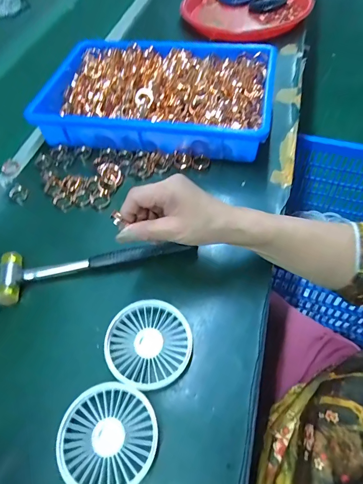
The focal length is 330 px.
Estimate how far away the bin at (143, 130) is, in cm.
55.3
